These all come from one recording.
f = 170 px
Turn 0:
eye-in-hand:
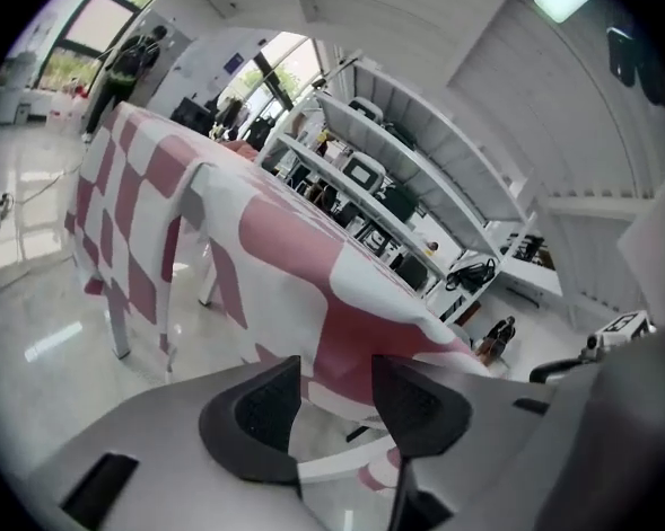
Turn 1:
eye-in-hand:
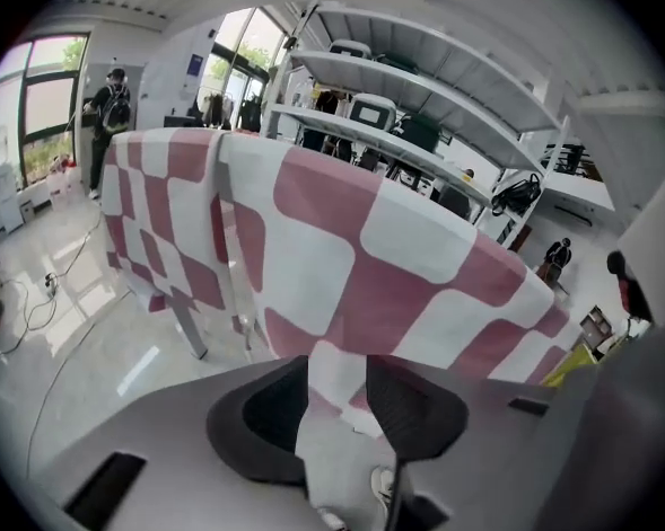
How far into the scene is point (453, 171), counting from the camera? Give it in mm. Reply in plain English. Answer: About 849 mm from the camera.
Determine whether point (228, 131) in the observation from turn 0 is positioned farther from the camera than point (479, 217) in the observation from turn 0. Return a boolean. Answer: true
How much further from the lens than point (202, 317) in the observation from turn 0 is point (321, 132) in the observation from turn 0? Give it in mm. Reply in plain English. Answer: Around 367 mm deeper.
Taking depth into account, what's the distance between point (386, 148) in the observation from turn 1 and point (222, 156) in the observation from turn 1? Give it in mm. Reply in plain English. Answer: I get 1386 mm.
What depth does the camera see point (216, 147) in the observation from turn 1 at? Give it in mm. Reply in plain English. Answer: I'd say 109 mm.
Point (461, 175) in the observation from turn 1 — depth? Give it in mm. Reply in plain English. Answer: Point (461, 175) in the observation from turn 1 sits about 843 mm away.
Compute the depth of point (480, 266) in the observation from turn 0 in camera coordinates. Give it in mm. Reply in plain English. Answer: Point (480, 266) in the observation from turn 0 sits about 1111 mm away.
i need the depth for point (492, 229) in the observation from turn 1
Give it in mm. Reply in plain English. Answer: Its depth is about 1271 mm.
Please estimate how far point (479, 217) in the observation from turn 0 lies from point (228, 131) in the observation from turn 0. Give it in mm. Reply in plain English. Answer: Somewhere around 5394 mm.
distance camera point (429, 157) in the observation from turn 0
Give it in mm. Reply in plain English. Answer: Around 1422 mm.
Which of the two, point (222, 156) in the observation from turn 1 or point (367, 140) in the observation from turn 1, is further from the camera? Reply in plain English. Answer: Point (367, 140) in the observation from turn 1 is farther.
